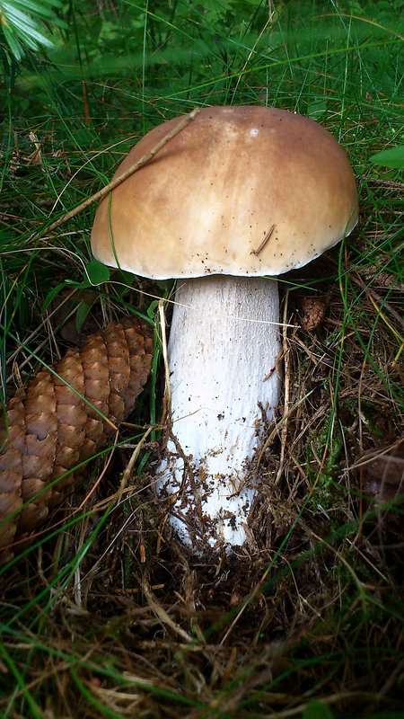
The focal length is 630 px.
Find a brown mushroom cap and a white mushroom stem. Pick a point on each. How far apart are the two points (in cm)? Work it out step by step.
Brown mushroom cap: at (228, 198), depth ≈ 19.9 cm
White mushroom stem: at (218, 402), depth ≈ 23.8 cm
Offset in the image plane ≈ 6.7 cm
Depth offset = 23.8 - 19.9 = 3.9 cm
Distance = √(offset in the image plane² + depth offset²) = √(6.7² + 3.9²) = 7.8 cm
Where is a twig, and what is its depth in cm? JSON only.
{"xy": [121, 176], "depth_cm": 21.8}
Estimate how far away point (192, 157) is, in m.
0.207
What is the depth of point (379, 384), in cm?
24.2
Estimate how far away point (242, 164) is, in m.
0.202
